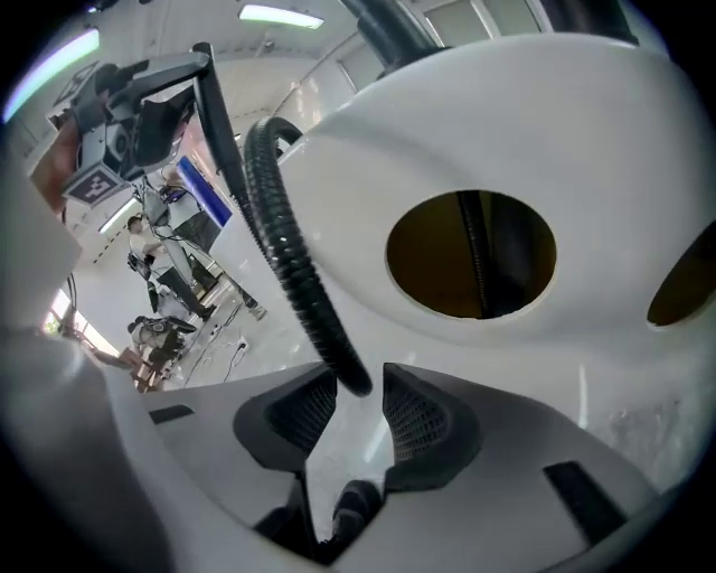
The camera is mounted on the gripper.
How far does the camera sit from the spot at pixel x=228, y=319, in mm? 1475mm
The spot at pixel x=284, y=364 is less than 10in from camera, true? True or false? false
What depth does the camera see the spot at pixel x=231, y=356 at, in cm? 96.7cm
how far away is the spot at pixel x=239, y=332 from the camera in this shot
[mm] 1149mm
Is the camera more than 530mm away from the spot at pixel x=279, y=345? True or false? true
